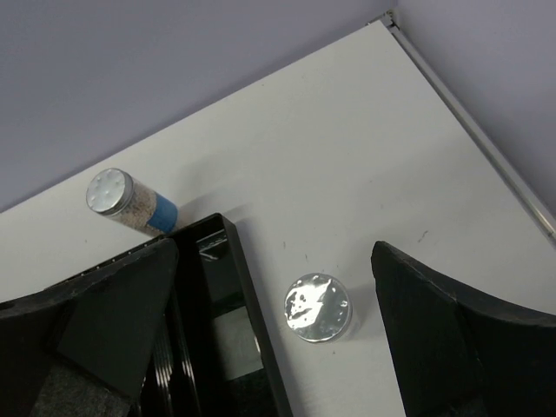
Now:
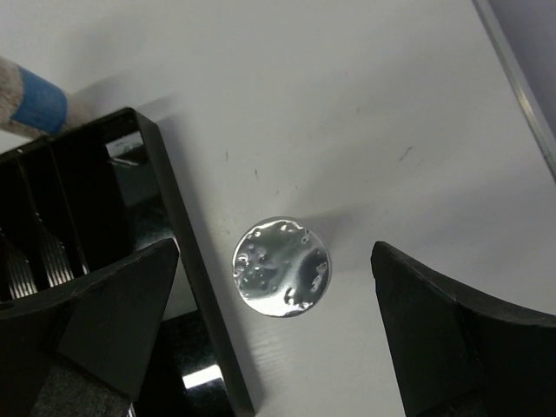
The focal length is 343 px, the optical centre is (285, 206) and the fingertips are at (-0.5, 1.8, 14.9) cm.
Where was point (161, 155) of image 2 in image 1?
[237, 247]
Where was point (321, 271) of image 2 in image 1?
[343, 307]
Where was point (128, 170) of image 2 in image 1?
[211, 262]
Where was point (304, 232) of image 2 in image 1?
[332, 282]
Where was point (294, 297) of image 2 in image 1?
[325, 326]
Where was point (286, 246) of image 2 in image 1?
[319, 291]
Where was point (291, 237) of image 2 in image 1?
[322, 285]
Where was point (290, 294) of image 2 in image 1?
[322, 324]
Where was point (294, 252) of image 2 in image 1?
[325, 296]
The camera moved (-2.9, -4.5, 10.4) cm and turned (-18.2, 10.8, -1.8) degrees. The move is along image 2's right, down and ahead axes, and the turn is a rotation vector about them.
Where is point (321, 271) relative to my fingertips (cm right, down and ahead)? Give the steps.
Match in image 1: (343, 307)
Lens distortion: small
Without the rotation = (343, 307) rotated by (18.2, -10.8, 1.8) degrees = (275, 195)
Disparity in y = 195 − 271 = -76 px
Pixels from centre = 195 − 206 = -11 px
Depth = (focal length × move down − pixels from centre × move ahead) ÷ disparity = (343 × (-4.5) − (-11) × 10.4) ÷ (-76) = (-1543.5 − (-114.4)) ÷ (-76) = -1429.1 ÷ (-76) = 18.8 cm
Right of the camera = (x − centre x) × depth ÷ focal length = (321 − 285) × 18.8 ÷ 343 = 2.0 cm
Down from the camera = (y − centre y) × depth ÷ focal length = (271 − 206) × 18.8 ÷ 343 = 3.6 cm
From the fingertips = (right, down, depth) − fingertips = (2.0, 3.6, 18.8) − (-0.5, 1.8, 14.9) = (2.5, 1.8, 3.9) cm
If I closed now, would that point be between the fingertips? no
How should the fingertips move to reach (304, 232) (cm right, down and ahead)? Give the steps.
Match in image 1: (332, 282)
Lens distortion: small
Without the rotation = (332, 282) rotated by (18.2, -10.8, 1.8) degrees = (266, 172)
Disparity in y = 172 − 232 = -60 px
Pixels from centre = 172 − 206 = -34 px
Depth = (focal length × move down − pixels from centre × move ahead) ÷ disparity = (343 × (-4.5) − (-34) × 10.4) ÷ (-60) = (-1543.5 − (-353.6)) ÷ (-60) = -1189.9 ÷ (-60) = 19.8 cm
Right of the camera = (x − centre x) × depth ÷ focal length = (304 − 285) × 19.8 ÷ 343 = 1.1 cm
Down from the camera = (y − centre y) × depth ÷ focal length = (232 − 206) × 19.8 ÷ 343 = 1.5 cm
From the fingertips = (right, down, depth) − fingertips = (1.1, 1.5, 19.8) − (-0.5, 1.8, 14.9) = (1.6, -0.3, 4.9) cm
If I closed now, would that point be between the fingertips? no
